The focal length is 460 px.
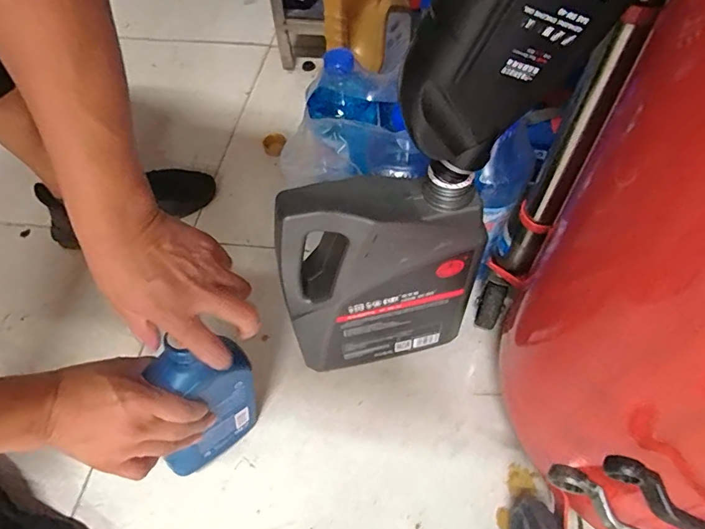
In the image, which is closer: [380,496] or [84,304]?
[380,496]

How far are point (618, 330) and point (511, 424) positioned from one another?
188mm

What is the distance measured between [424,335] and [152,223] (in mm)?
373

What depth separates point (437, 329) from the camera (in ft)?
1.961

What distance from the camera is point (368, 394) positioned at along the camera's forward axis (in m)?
0.621

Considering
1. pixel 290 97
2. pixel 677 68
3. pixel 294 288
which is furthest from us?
pixel 290 97

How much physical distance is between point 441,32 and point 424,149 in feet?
0.288

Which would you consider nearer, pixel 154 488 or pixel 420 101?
pixel 420 101

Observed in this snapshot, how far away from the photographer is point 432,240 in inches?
17.39

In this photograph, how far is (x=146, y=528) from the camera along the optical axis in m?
0.544

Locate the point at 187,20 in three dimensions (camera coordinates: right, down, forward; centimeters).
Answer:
(-62.7, -92.7, 173.6)

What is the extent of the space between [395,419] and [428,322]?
0.467 feet

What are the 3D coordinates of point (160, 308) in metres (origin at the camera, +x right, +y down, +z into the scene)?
(-0.153, 0.035, 0.363)

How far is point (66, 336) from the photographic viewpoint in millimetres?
703

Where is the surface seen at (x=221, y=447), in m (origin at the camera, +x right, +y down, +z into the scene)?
(-0.161, 0.226, 0.563)

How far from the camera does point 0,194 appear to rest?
1.074m

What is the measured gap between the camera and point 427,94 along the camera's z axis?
0.323m

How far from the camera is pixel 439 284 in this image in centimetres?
50.4

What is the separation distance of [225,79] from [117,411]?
884 millimetres

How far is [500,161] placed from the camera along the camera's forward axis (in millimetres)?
537

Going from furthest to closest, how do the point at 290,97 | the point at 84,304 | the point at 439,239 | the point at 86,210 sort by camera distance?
the point at 290,97 → the point at 84,304 → the point at 439,239 → the point at 86,210

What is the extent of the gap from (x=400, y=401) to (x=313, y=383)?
120 millimetres
